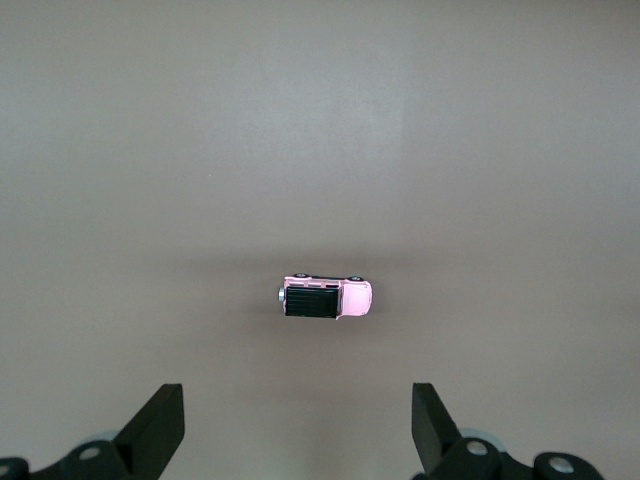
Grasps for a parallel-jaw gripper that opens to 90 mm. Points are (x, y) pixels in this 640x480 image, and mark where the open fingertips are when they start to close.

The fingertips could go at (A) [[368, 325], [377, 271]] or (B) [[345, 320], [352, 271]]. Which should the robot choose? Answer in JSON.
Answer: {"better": "B", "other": "slips"}

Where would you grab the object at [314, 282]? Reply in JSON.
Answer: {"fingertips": [[325, 270], [326, 319]]}

